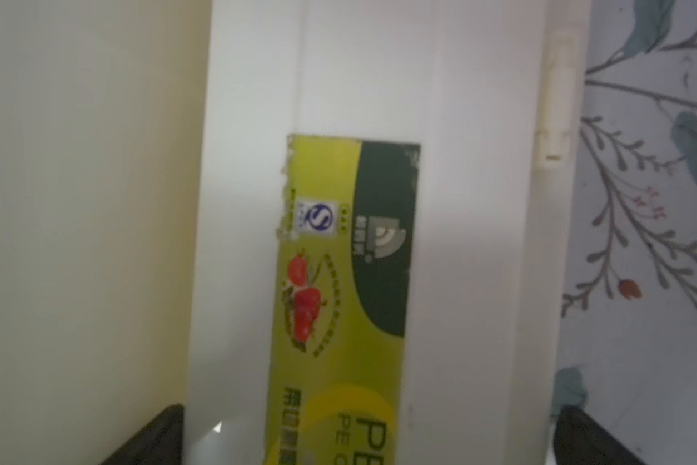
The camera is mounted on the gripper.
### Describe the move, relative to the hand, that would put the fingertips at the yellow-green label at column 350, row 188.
Left: 0.6 cm, up: 5.7 cm, forward: 1.4 cm

